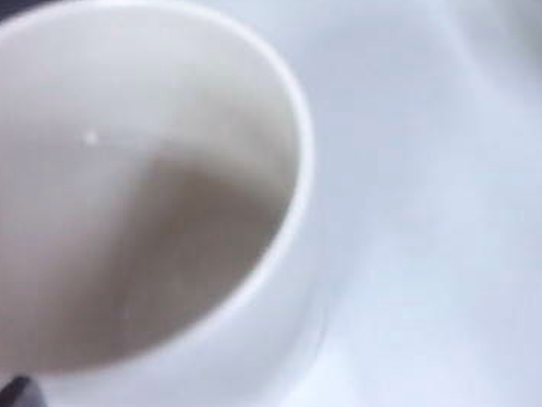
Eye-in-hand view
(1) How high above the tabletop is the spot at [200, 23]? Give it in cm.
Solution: 12.0 cm
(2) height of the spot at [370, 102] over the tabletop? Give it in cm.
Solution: 0.0 cm
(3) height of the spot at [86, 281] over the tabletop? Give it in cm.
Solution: 3.8 cm
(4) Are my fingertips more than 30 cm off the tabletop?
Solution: no
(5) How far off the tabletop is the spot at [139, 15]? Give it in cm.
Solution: 11.9 cm
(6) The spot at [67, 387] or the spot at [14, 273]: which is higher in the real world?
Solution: the spot at [67, 387]
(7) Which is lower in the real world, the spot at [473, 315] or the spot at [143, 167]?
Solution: the spot at [473, 315]
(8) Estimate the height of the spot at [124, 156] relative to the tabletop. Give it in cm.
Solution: 6.7 cm
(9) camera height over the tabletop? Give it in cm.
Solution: 23.9 cm
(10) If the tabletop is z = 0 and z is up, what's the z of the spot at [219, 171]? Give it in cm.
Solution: 5.4 cm
